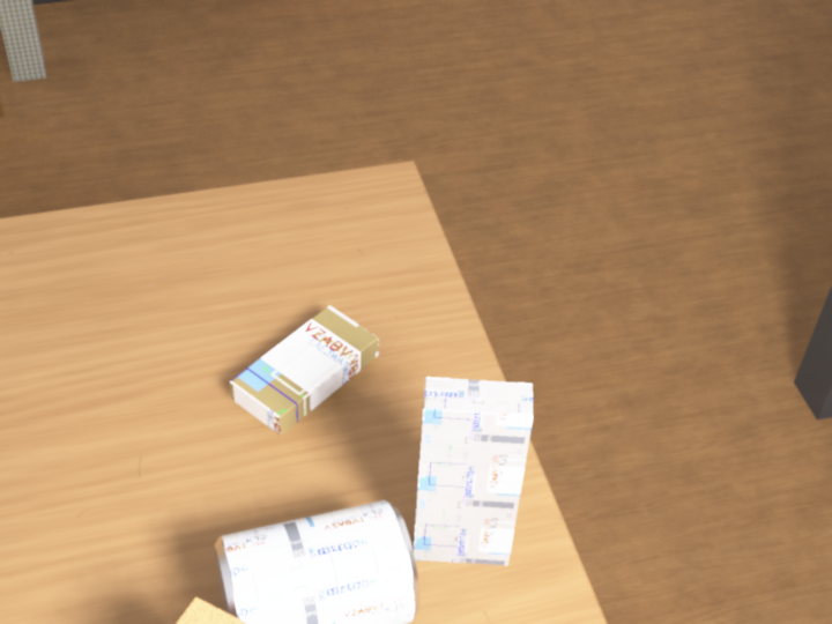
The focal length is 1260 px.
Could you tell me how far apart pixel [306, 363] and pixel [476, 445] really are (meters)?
about 0.211 m
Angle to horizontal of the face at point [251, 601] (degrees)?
about 37°
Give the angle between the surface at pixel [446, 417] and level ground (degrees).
about 90°
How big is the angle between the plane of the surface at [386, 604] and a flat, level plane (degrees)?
about 71°
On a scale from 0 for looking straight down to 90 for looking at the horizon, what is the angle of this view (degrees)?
about 44°
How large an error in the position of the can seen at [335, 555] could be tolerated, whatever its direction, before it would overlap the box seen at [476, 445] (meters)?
about 0.013 m
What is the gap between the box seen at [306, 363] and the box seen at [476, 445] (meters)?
about 0.119 m
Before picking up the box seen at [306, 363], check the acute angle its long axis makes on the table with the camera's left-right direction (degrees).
about 50°
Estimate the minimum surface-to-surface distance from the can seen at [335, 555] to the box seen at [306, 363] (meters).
about 0.105 m
